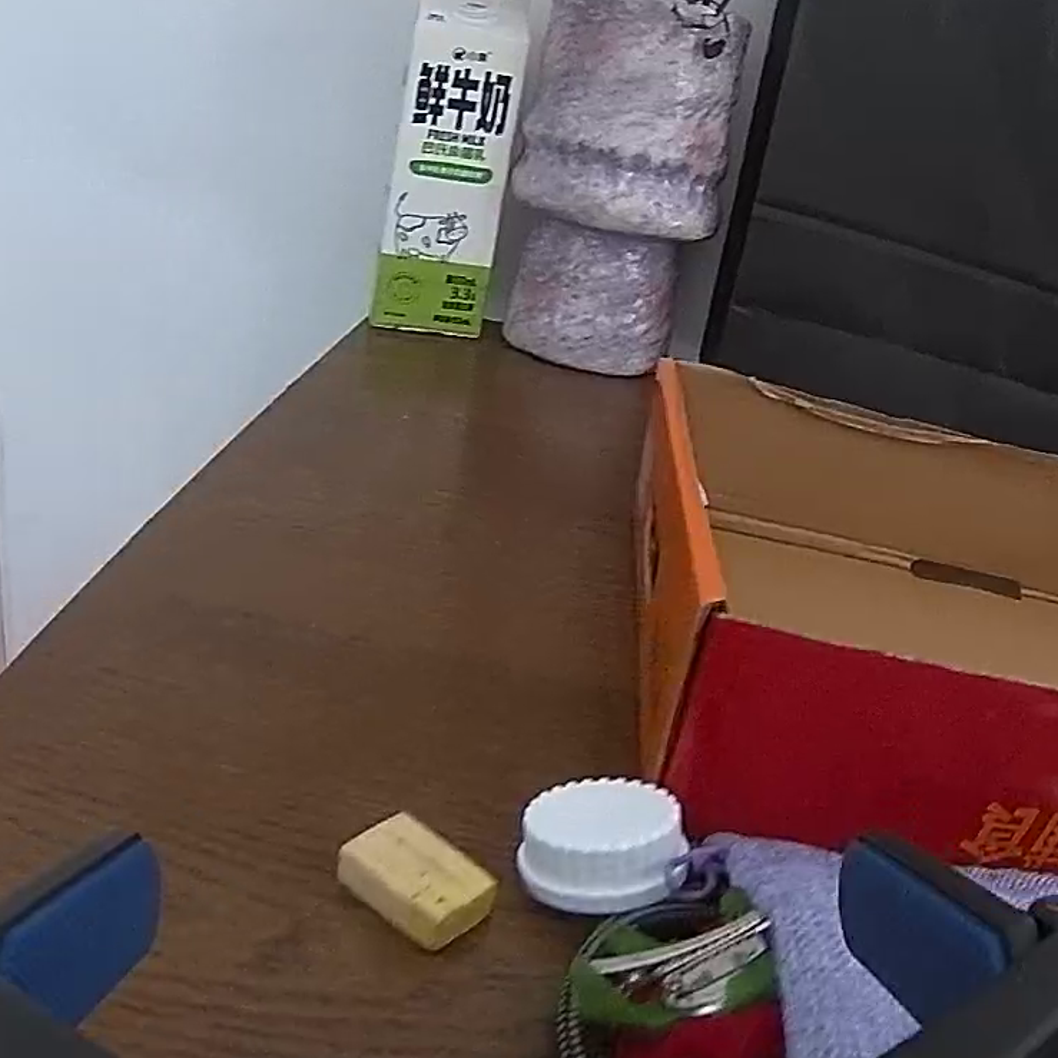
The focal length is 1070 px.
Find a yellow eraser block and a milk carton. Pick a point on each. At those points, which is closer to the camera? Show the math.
Yellow eraser block: at (425, 888), depth ≈ 23.5 cm
Milk carton: at (466, 75), depth ≈ 61.0 cm
Depths: 23.5 < 61.0
Closer to the camera: yellow eraser block
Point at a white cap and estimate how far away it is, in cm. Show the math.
Location: (600, 849)
Edges: (520, 847), (687, 847)
Span in pixels = 687 − 520 = 167 px
Actual span ≈ 4.0 cm
Depth = focal length × actual span ÷ span in pixels = 1070 × 4.0 ÷ 167 = 25.6 cm
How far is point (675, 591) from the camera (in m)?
0.291
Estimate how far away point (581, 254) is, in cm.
64.0
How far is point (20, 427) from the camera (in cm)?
86.9
